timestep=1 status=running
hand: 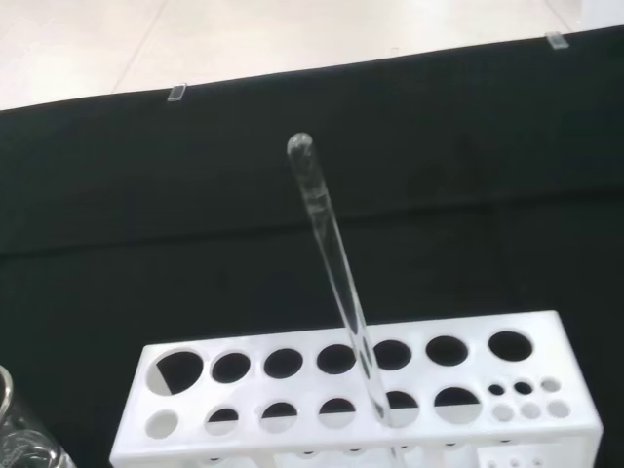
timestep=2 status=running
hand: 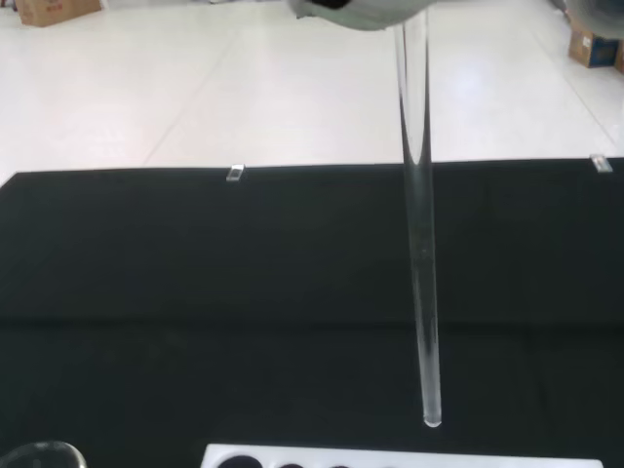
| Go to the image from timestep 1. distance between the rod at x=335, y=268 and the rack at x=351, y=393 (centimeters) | 10.8 |
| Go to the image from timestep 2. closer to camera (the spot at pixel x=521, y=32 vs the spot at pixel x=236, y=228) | spot at pixel x=236, y=228 |
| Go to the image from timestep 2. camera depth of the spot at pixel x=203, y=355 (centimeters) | 54.9 |
